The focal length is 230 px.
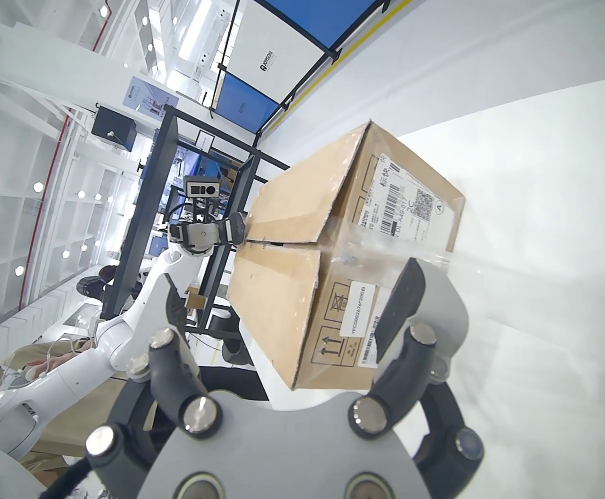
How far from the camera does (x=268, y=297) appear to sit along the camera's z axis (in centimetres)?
26.1

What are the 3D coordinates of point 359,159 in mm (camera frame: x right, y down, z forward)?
(53, -76, 193)

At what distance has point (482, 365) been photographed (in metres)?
0.21

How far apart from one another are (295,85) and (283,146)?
667 mm

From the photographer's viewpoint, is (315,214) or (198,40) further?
(198,40)

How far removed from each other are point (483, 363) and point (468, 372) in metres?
0.02

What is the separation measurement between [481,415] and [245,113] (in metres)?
3.72

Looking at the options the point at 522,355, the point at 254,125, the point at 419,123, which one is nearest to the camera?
the point at 522,355

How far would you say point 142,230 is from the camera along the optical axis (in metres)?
0.89

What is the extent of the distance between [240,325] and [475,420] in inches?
27.05

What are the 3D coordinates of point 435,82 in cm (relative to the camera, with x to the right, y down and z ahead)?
(71.7, -86.6, 111.6)

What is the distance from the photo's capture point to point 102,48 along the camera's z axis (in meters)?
3.31

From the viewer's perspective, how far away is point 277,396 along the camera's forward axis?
494 mm

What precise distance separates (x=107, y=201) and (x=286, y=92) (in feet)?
13.50

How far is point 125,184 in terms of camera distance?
14.113 ft

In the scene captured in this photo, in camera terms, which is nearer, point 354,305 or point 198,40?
point 354,305

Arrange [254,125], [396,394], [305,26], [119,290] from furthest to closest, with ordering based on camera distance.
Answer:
[254,125], [305,26], [119,290], [396,394]

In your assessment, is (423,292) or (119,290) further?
(119,290)

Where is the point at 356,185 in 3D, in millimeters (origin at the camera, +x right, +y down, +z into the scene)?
(50, -54, 193)

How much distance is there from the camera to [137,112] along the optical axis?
2.98 m

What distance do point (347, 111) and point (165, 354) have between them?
6.736 feet

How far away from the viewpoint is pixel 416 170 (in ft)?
0.72

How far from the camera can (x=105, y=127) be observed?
2930 mm
